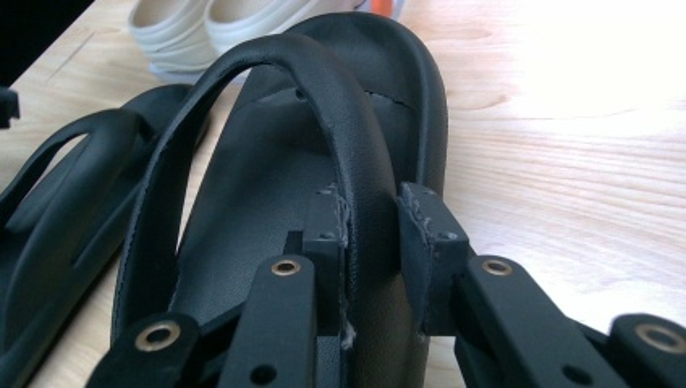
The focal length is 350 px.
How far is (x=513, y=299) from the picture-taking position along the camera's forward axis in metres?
0.06

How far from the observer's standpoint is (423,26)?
273mm

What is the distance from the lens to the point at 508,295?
0.06 m

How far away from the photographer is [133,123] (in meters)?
0.25

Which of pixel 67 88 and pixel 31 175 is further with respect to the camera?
pixel 67 88

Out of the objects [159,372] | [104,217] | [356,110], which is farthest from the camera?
[104,217]

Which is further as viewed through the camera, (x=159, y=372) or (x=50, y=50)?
(x=50, y=50)

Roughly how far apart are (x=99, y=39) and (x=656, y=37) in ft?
1.84

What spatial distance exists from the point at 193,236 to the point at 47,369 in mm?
148

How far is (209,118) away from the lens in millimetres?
295

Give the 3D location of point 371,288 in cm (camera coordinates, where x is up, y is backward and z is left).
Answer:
(-2.3, -8.6, -0.7)

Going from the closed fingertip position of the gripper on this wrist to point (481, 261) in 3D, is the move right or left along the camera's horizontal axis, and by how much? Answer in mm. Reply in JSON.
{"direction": "right", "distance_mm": 19}

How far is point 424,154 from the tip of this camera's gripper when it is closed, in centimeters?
3.8

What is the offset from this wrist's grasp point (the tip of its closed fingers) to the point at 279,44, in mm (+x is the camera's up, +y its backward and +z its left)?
(60, -13, 31)

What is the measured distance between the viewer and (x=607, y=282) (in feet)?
0.51

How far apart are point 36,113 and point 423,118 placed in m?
0.46

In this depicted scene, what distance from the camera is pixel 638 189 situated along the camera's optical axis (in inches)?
6.67

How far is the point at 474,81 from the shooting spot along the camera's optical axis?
9.12 inches

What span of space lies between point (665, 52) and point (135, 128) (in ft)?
1.11

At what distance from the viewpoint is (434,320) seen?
7.5 cm

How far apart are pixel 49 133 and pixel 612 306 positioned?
0.49m

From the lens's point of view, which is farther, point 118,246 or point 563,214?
point 118,246

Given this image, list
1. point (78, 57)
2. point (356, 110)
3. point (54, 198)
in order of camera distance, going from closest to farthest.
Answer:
point (356, 110), point (54, 198), point (78, 57)

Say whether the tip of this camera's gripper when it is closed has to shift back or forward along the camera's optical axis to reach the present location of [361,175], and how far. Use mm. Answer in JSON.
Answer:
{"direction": "back", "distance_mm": 21}

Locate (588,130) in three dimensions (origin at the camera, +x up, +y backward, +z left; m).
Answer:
(0.035, -0.192, -0.135)

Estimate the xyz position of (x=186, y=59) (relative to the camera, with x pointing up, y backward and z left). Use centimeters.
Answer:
(11.4, -29.6, 13.1)

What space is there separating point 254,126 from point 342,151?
4.41 inches
